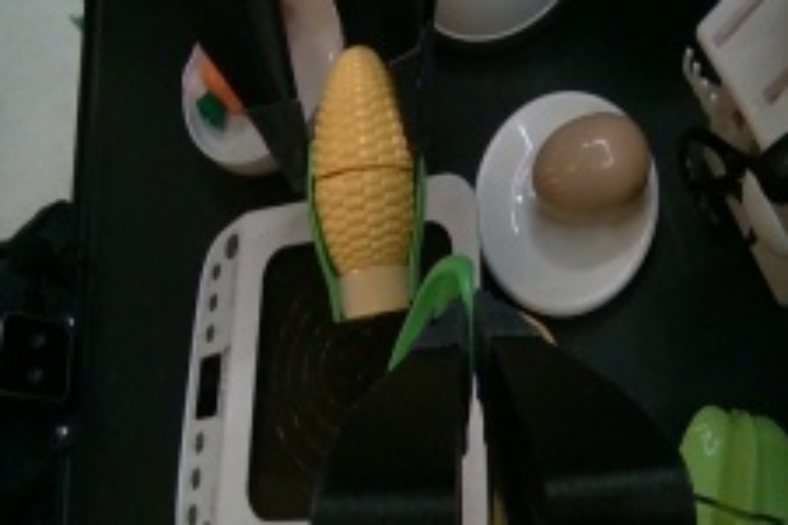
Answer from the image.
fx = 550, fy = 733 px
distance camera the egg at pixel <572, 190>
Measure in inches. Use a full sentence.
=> Measured from the camera, the egg at pixel <572, 190> is 10.8 in away.
